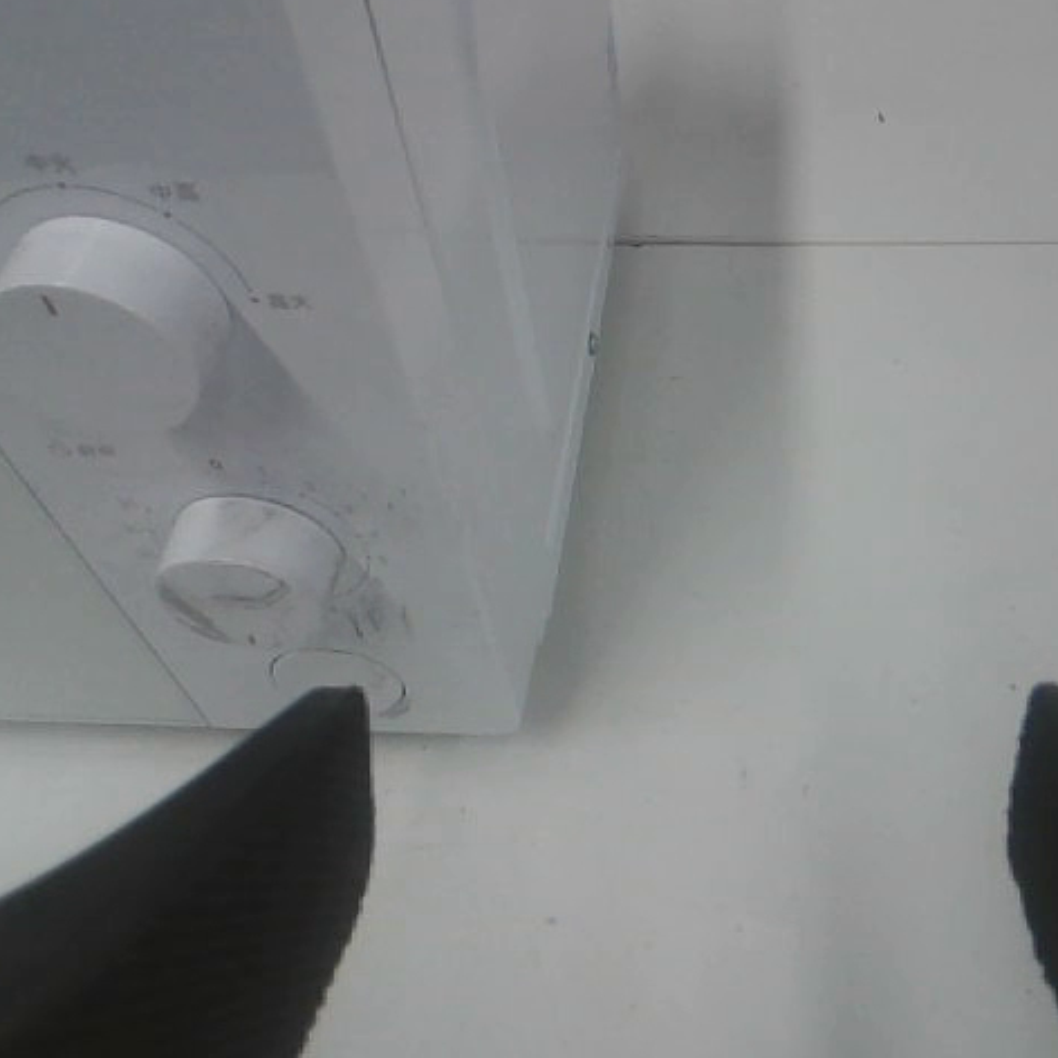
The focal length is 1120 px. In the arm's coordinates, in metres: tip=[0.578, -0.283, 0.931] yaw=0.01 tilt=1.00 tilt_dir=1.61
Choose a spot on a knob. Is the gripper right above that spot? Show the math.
Knob: pixel (101, 328)
Going straight down, the gripper lands: below the picture
Error right in the picture ≈ -0.097 m
Error up in the picture ≈ 0.085 m
Picture right, in the arm's axes = (cos(yaw), sin(yaw)) = (cos(0.01), sin(0.01)) = (1.000, 0.010)
Picture up, in the arm's axes = (-sin(yaw), cos(yaw)) = (-0.010, 1.000)
Move = error right · picture right + error up · picture up = -0.097 · (1.000, 0.010) + 0.085 · (-0.010, 1.000) = (-0.098, 0.084) m
New position = tip + move = (0.578, -0.283) + (-0.098, 0.084) = (0.480, -0.199) m
Distance to move = √((-0.098)² + 0.084²) = 0.129 m
Lined up (within 0.02 m)? 0.129 ≥ 0.02, so no
